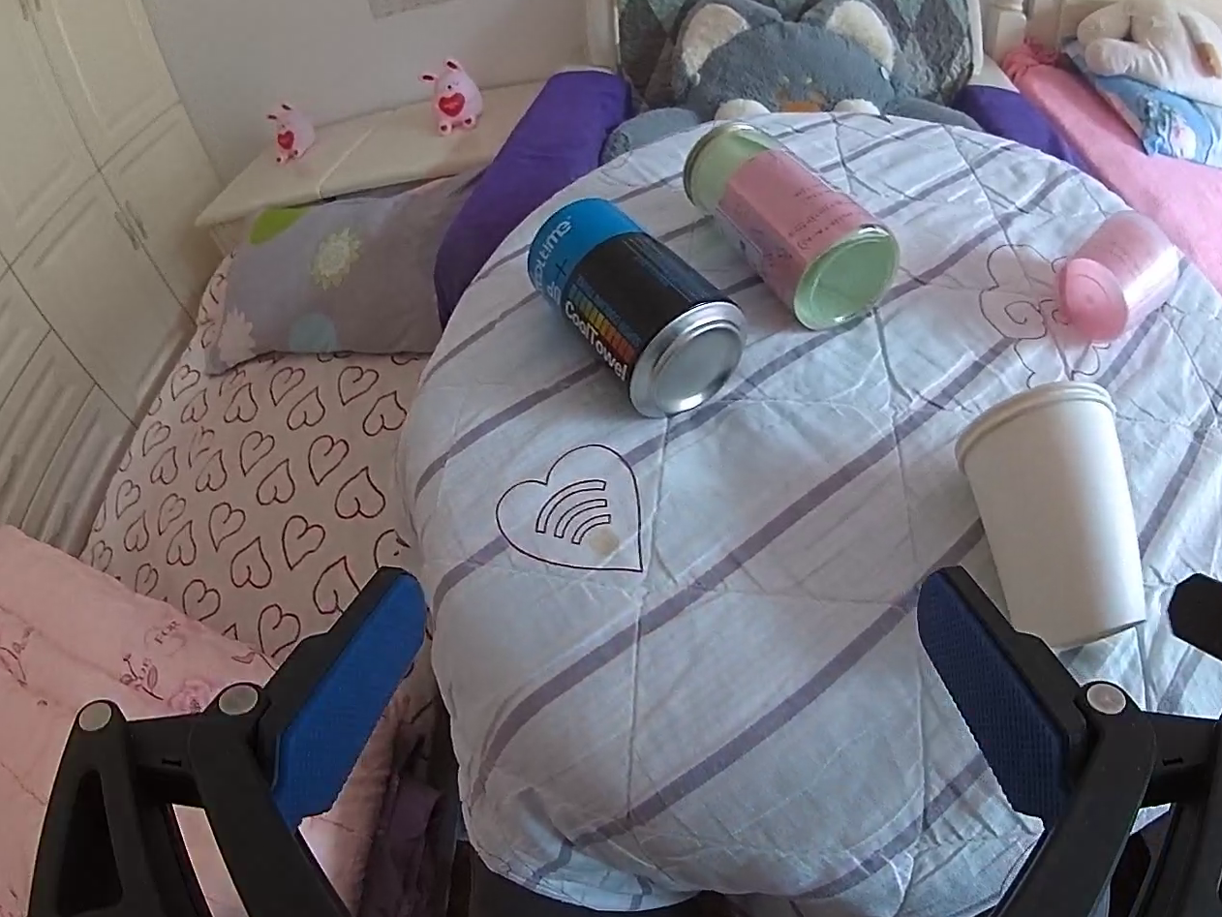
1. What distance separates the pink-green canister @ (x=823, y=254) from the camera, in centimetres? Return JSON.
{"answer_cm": 27.5}
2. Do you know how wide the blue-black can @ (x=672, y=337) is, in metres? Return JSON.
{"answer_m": 0.058}
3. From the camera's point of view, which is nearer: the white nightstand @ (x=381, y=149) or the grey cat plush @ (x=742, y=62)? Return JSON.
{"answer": "grey cat plush"}
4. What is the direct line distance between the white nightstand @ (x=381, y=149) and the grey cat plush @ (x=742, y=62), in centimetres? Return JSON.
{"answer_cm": 82.2}
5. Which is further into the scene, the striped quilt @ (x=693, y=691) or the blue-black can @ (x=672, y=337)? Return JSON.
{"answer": "blue-black can"}
